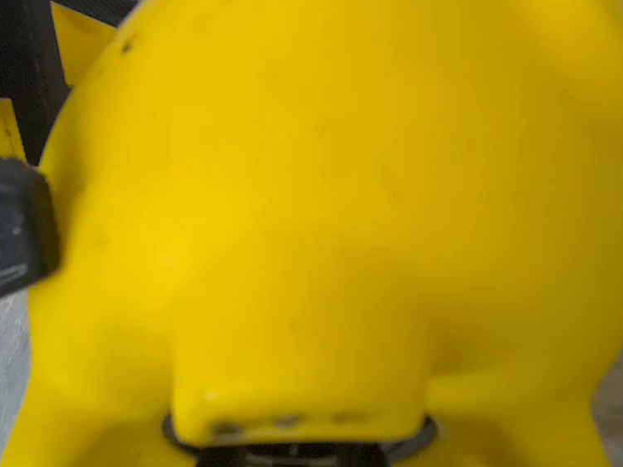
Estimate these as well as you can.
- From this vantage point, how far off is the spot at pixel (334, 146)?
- 2.7 in.
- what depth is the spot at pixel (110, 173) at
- 3.0 in.
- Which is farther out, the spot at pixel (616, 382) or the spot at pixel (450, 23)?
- The spot at pixel (616, 382).
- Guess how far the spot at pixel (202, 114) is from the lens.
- 2.8 in.
